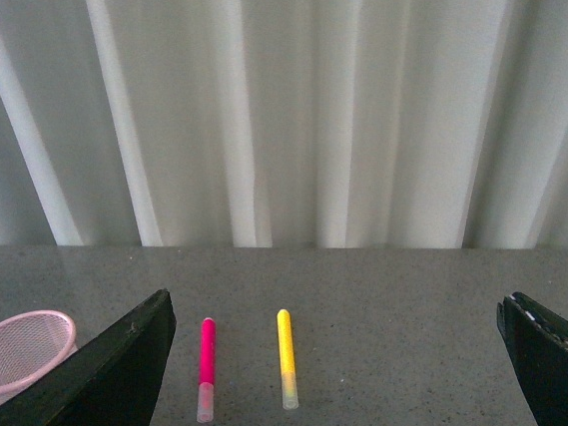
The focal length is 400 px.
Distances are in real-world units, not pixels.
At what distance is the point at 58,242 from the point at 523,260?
75.5 cm

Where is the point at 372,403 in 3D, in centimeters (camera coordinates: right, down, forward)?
(9.0, 19.2, 39.5)

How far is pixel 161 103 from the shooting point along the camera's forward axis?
0.557 metres

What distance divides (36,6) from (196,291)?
16.49 inches

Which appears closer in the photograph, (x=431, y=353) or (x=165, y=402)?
(x=165, y=402)

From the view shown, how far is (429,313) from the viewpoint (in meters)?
0.504

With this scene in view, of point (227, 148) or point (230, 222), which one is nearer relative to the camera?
point (227, 148)

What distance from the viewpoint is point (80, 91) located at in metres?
0.580

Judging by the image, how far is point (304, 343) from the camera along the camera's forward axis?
1.533 feet

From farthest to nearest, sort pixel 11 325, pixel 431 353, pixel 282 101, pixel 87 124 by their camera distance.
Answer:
pixel 87 124 > pixel 282 101 > pixel 431 353 > pixel 11 325

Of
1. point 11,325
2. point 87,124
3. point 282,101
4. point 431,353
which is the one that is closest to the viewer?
point 11,325

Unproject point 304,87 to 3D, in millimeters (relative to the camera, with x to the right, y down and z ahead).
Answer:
(29, -176, 555)

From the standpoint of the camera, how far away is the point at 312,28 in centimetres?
51.2

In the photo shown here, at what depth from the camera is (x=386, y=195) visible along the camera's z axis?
0.638 meters

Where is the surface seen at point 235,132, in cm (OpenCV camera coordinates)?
(-6.9, -11.4, 56.4)

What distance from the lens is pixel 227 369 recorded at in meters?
0.439

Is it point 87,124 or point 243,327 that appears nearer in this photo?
point 243,327

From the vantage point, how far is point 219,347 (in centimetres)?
46.7

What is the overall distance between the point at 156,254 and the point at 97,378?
1.955 feet

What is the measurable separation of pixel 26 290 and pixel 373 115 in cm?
55.0

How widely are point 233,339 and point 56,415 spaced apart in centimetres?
43.2

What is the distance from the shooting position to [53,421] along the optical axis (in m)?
0.062

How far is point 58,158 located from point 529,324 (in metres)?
0.649
